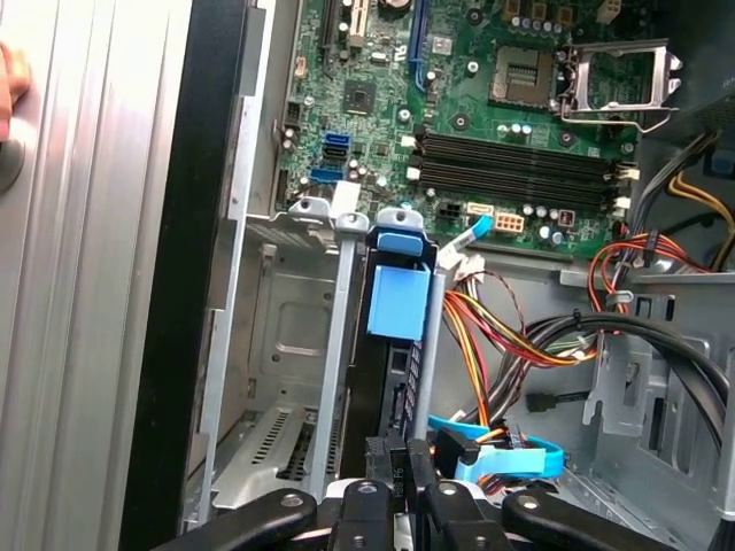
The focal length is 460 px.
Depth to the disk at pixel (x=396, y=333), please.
Approximately 16.9 cm.
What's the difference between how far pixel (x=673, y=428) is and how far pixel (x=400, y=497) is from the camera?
Approximately 17.4 cm.
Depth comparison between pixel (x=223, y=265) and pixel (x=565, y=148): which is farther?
Pixel (x=565, y=148).
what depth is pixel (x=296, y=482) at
Approximately 20.0 cm.
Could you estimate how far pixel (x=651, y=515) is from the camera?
Approximately 25.2 cm.
